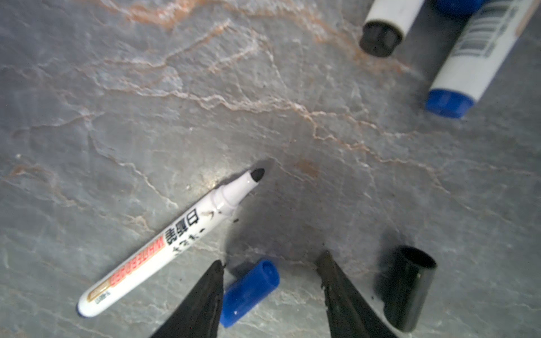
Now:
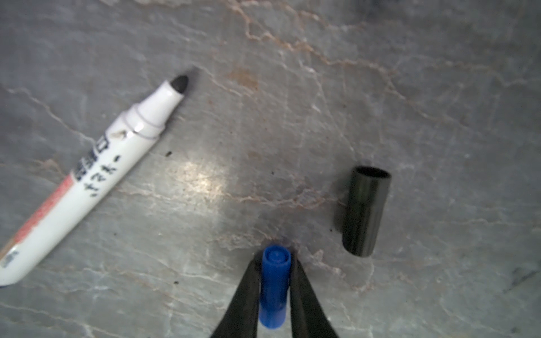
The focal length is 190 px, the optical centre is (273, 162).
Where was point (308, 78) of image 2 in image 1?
[362, 171]
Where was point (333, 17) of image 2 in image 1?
[388, 126]
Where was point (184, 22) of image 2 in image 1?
[263, 124]
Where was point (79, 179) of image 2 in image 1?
[170, 243]
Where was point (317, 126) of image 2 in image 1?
[367, 209]
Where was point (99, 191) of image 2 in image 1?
[181, 251]
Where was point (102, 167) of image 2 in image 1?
[189, 236]
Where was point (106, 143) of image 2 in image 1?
[196, 218]
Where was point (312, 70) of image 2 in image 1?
[366, 165]
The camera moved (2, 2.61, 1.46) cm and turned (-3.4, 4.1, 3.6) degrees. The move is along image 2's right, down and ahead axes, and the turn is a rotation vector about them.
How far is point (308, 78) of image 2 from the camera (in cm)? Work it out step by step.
Match in image 1: (362, 171)
Lens distortion: small
With the camera's turn undone = (362, 171) rotated by (3.4, -4.1, -3.6) degrees = (346, 155)
Shift in y = 155 - 78 = 77 px
Pixels from centre = 155 - 162 = -7 px
Depth = (focal length * move down - pixels from centre * move ahead) / shift = (190 * 2.61 - (-7) * 1.46) / 77 = (495.9 - (-10.22)) / 77 = 506.12 / 77 = 6.6 cm
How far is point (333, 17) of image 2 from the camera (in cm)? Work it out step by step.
Match in image 1: (388, 126)
Lens distortion: small, but non-square pixels can throw off triangulation
Estimated depth ~ 6.6 cm
